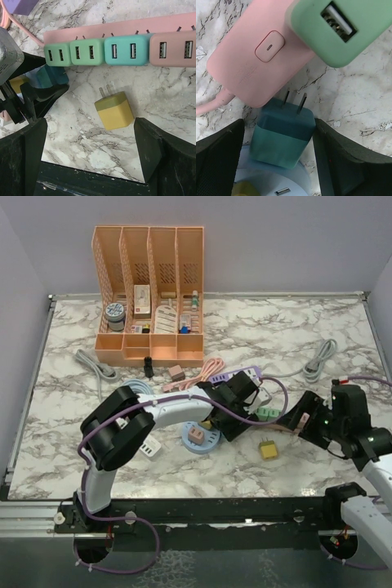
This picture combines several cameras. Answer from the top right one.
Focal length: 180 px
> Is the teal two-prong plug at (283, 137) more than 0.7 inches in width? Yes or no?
yes
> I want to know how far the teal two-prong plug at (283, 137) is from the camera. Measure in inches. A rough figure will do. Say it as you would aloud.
five inches
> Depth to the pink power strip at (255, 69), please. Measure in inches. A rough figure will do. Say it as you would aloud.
four inches
